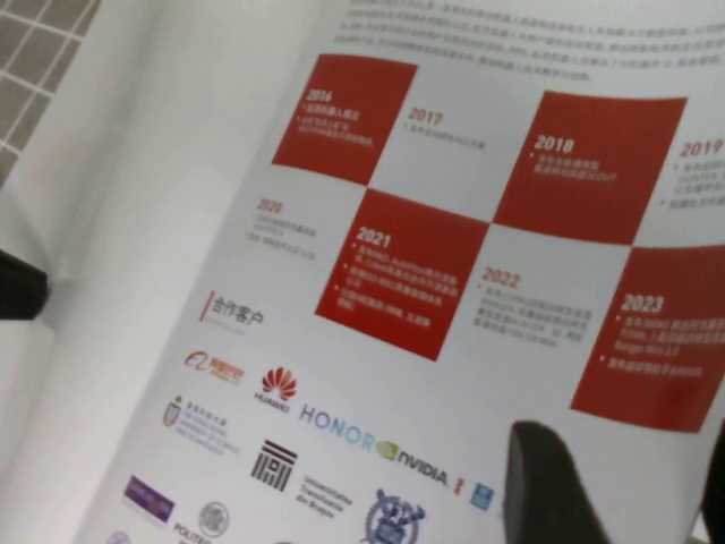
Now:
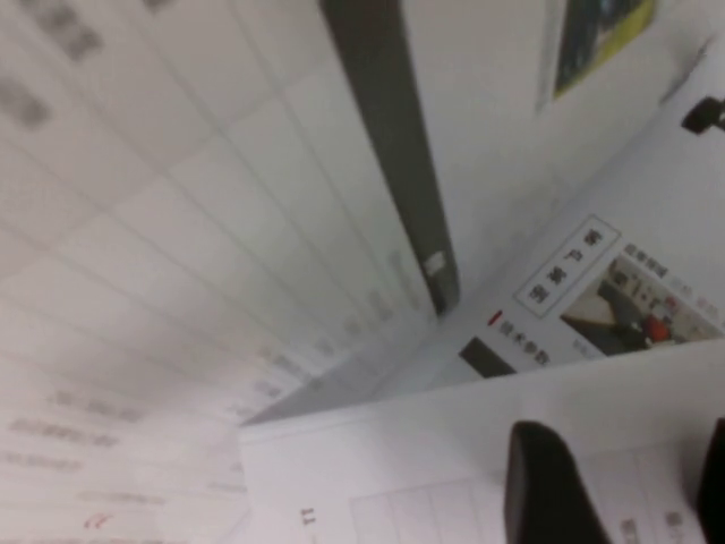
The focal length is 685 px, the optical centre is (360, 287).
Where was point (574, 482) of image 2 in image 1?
on the gripper
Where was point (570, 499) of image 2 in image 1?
on the gripper
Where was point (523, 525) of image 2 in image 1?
on the gripper
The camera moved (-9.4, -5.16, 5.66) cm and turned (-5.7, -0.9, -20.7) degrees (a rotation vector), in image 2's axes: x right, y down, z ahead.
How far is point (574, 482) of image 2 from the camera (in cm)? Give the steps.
Same point in image 1: it moves with the camera, so can't triangulate
Estimated depth ≈ 9.3 cm
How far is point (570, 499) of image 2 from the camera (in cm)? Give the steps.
Same point in image 1: it moves with the camera, so can't triangulate
Estimated depth ≈ 8.9 cm
